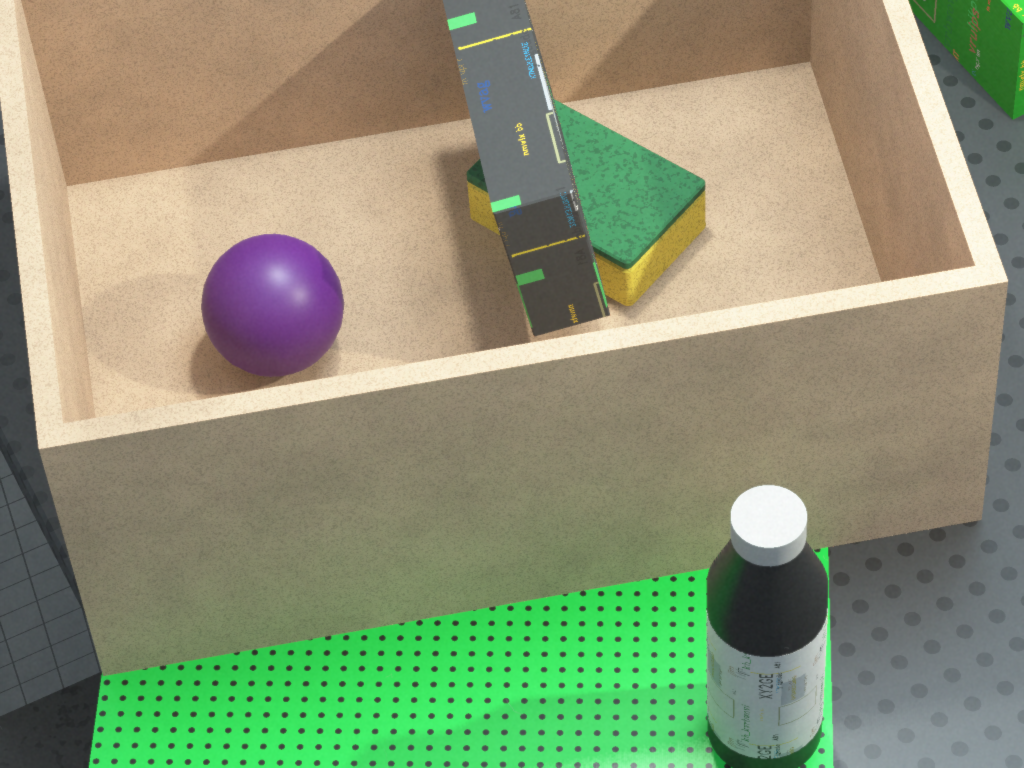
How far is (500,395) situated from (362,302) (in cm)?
24.1

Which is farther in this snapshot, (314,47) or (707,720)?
(314,47)

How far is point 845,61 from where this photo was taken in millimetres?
1529

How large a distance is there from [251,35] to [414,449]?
0.965 ft

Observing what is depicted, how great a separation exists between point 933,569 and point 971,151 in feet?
0.822

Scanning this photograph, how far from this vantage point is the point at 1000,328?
4.401ft

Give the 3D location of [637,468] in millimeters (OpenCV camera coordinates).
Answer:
(54, 36, 1374)

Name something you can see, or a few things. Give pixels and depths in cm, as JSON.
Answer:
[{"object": "ball", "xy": [272, 305], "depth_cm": 147.0}]

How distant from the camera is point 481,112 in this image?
145.0 centimetres

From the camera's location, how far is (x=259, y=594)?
4.584ft

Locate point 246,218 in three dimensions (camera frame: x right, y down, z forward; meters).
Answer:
(-0.130, -0.081, 1.580)

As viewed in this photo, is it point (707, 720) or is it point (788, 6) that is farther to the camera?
point (788, 6)

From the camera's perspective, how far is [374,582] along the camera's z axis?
1406 mm

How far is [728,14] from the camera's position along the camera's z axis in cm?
158.7

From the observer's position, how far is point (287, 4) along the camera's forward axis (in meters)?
1.527

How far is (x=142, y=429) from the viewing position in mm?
1294

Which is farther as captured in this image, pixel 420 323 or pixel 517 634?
pixel 420 323

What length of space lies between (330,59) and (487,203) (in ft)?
0.344
